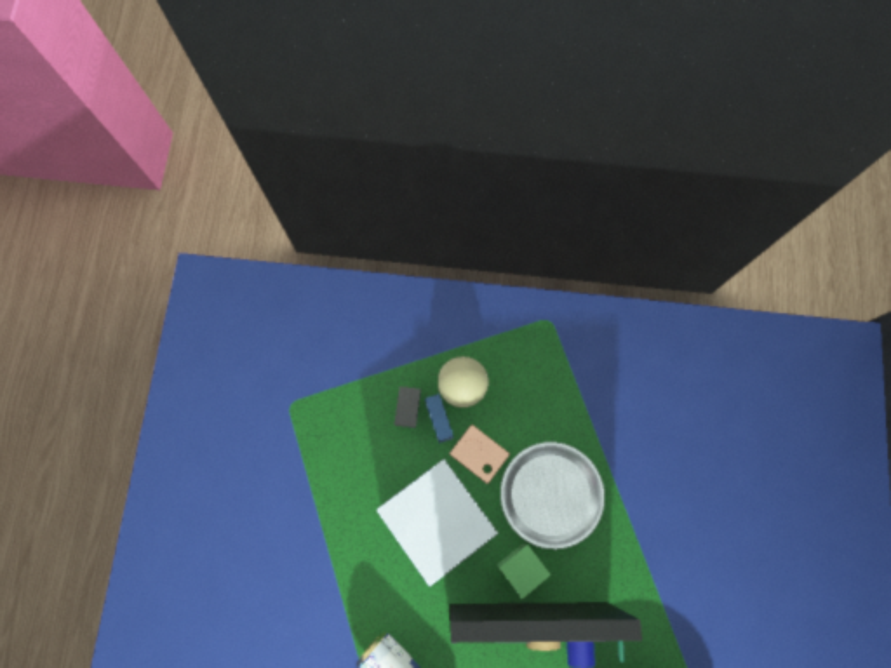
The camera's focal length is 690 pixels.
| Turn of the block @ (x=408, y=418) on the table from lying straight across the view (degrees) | 83 deg |
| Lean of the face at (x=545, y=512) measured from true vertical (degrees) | 90 deg |
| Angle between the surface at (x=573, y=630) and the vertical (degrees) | 88 deg |
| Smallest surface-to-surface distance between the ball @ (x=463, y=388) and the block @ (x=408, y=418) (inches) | 1.1 in |
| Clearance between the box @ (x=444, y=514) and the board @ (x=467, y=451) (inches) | 0.6 in |
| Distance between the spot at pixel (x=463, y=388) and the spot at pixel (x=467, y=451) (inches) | 3.8 in |
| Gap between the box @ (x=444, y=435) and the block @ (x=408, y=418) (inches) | 0.3 in |
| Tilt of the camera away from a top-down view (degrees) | 14 deg |
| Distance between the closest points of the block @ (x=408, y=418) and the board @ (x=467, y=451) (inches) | 2.3 in |
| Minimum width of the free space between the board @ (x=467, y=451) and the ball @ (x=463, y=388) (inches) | 1.1 in |
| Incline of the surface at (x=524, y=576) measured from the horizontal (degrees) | 0 deg |
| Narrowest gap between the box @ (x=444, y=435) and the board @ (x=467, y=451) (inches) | 0.4 in |
